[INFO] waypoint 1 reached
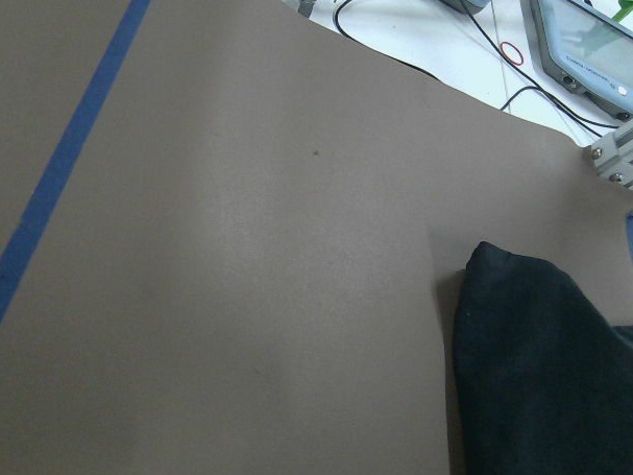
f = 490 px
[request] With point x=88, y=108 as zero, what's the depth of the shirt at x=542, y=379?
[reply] About 0.044 m
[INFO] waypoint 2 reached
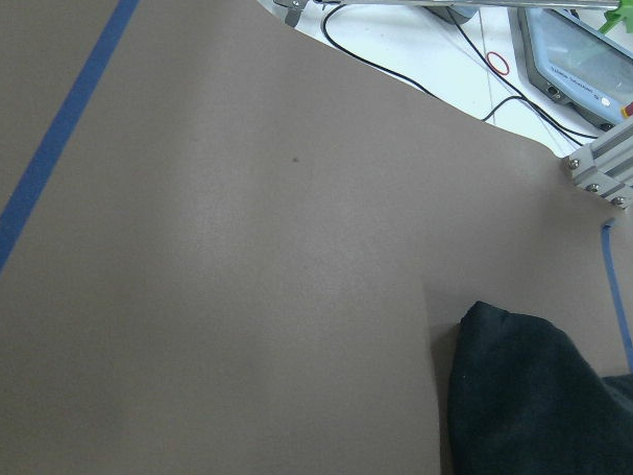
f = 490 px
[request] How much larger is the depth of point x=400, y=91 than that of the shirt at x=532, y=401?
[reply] About 0.086 m
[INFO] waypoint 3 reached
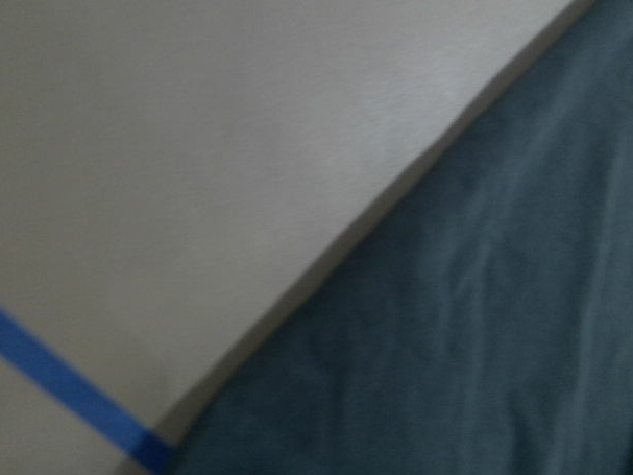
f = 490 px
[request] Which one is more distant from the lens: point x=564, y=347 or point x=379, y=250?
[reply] Point x=564, y=347
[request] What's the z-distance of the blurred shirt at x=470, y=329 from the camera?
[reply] About 0.231 m
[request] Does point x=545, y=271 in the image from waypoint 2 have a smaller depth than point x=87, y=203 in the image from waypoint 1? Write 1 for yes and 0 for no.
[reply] 0
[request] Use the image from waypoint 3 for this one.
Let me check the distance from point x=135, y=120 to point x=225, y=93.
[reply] About 0.032 m
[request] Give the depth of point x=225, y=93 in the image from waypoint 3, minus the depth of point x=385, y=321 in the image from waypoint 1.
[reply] -0.093 m
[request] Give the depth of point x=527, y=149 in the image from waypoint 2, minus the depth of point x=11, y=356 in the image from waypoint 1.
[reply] 0.235 m
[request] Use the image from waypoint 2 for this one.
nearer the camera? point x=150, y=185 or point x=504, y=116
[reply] Point x=150, y=185
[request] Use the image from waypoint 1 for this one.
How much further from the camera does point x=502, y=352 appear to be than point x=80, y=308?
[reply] About 0.082 m
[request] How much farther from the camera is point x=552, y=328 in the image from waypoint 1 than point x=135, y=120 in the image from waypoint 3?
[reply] 0.151 m
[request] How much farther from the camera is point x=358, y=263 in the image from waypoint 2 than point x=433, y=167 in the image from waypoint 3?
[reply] 0.066 m
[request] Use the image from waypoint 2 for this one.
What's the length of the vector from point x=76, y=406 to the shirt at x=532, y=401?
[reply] About 0.245 m
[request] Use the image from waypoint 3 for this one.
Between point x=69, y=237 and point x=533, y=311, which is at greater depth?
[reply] Point x=533, y=311
